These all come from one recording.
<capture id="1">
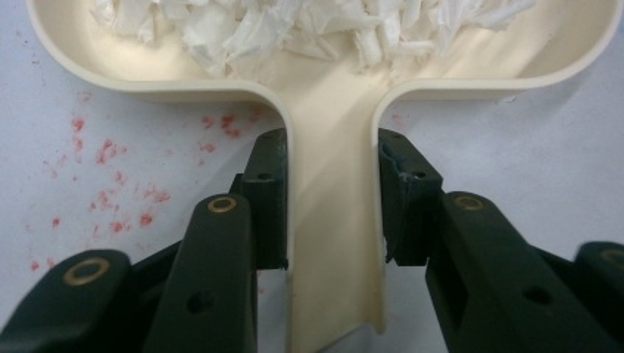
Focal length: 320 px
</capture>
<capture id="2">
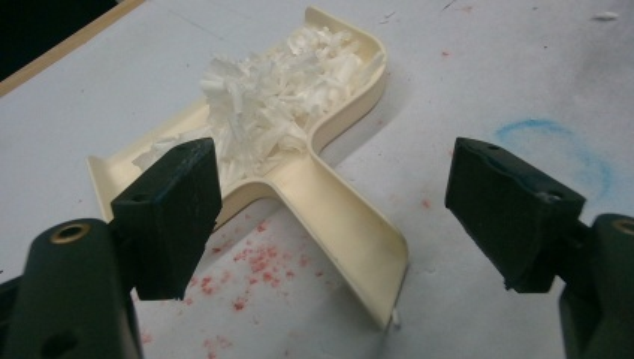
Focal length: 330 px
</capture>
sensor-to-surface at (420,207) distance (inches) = 6
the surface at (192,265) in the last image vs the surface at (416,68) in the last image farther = surface at (416,68) in the last image
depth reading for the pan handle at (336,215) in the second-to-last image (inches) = 4
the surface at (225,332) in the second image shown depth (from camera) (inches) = 5
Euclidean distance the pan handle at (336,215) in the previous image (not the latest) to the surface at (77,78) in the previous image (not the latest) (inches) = 4
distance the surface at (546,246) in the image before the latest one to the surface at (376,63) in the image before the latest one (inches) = 3
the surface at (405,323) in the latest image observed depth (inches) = 5
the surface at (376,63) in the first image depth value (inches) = 4
